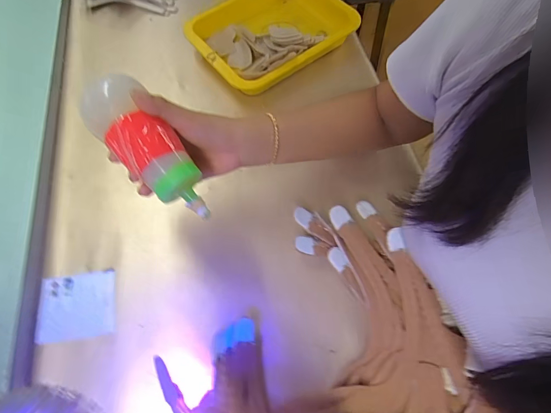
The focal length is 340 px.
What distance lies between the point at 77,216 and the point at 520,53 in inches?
19.38

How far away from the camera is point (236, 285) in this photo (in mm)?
432

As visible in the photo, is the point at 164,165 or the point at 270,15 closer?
the point at 164,165

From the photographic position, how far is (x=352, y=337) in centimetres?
41.2

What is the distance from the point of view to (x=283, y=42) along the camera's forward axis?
54.5 centimetres

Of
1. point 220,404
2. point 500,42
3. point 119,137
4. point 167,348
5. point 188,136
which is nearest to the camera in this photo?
point 500,42

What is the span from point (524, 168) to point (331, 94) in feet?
1.570

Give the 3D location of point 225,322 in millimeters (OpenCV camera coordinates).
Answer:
(-61, 135, 419)

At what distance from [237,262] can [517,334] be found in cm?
28.2

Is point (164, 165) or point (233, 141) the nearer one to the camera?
point (164, 165)

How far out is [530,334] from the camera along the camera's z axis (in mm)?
248

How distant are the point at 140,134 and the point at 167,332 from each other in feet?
0.796

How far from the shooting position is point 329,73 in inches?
24.33

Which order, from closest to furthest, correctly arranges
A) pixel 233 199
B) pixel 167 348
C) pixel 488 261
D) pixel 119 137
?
pixel 488 261
pixel 119 137
pixel 167 348
pixel 233 199

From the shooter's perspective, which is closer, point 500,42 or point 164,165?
point 500,42

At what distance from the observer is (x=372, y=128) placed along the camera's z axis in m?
0.443

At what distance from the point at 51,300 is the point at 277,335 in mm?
274

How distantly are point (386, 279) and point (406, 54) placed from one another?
24.1 cm

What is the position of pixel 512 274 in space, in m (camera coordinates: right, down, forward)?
(0.157, 0.044, 0.250)

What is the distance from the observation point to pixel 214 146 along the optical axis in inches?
13.52

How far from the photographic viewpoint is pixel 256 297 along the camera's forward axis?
0.427 metres

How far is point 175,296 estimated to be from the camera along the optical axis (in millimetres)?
423

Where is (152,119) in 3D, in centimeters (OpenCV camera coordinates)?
(-11.2, -7.9, 29.8)
